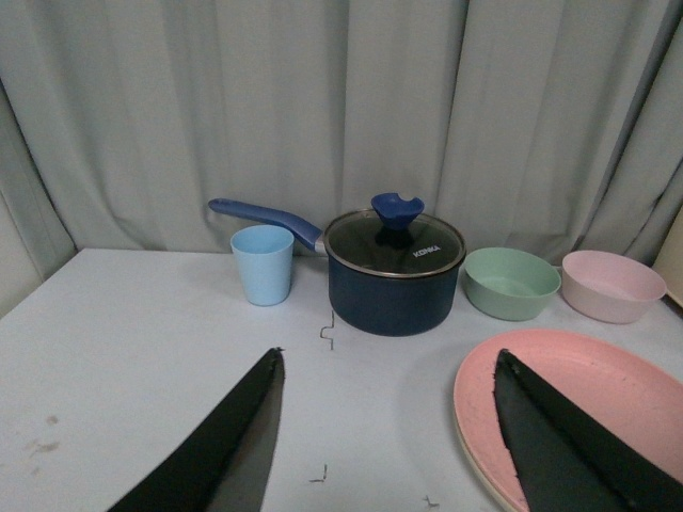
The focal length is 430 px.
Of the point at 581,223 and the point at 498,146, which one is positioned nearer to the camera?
the point at 498,146

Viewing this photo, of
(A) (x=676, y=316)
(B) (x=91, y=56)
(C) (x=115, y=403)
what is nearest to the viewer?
(C) (x=115, y=403)

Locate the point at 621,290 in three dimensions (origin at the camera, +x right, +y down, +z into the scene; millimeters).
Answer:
(387, 39, 583)

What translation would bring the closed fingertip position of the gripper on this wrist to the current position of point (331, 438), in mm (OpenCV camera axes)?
(-18, 136, 278)

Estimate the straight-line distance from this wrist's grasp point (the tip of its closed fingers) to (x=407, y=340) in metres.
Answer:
0.41

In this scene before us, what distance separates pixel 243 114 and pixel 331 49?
0.423ft

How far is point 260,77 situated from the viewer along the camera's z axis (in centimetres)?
49.2

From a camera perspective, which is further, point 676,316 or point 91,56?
point 676,316

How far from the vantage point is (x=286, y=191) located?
1.904 ft

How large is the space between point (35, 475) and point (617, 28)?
708 millimetres

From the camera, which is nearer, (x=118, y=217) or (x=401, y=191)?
(x=401, y=191)

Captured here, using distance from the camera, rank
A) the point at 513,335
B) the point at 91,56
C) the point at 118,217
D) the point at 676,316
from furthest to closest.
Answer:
the point at 118,217, the point at 676,316, the point at 91,56, the point at 513,335

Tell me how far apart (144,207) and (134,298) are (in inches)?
5.42

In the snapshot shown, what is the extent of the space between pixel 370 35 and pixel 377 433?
16.04 inches

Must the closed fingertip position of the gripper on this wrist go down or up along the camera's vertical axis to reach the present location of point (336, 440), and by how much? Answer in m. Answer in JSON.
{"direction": "down", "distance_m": 0.137}

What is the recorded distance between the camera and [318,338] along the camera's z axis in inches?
19.66

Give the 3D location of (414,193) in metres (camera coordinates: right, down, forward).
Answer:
(0.099, -0.093, 0.578)

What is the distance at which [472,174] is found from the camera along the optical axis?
1.807 ft

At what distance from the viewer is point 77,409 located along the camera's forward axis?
0.41m

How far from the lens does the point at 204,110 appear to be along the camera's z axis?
52.5cm

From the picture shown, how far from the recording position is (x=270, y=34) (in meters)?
0.47

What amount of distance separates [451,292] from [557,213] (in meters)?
0.22

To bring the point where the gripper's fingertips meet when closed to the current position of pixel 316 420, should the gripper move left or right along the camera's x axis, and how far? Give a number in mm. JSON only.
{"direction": "left", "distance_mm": 32}

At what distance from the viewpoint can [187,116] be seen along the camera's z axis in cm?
52.1

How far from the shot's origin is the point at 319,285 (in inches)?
23.34

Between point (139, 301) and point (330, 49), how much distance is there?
393 millimetres

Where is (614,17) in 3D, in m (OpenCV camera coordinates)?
(0.293, -0.263, 0.453)
